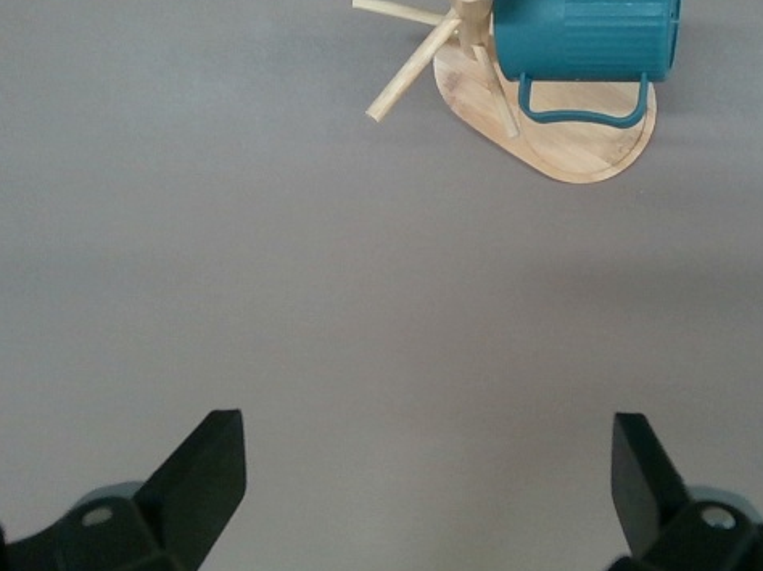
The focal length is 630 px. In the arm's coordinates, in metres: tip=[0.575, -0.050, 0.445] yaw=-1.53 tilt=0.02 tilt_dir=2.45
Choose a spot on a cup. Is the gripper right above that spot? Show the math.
Cup: at (589, 12)
Where the gripper would land: (463, 230)
Gap right in the image: about 0.077 m
Gap up in the image: about 0.152 m
Image right, in the arm's axes = (cos(yaw), sin(yaw)) = (cos(-1.53), sin(-1.53)) = (0.041, -0.999)
Image up, in the arm's axes = (-sin(yaw), cos(yaw)) = (0.999, 0.041)
Move = gap right * image right + gap up * image up = 0.077 * (0.041, -0.999) + 0.152 * (0.999, 0.041) = (0.155, -0.071) m
New position = tip + move = (0.575, -0.050) + (0.155, -0.071) = (0.730, -0.121) m
Length of the move = sqrt(0.155^2 + (-0.071)^2) = 0.170 m
Lined up (within 0.02 m)? 0.170 >= 0.02, so no
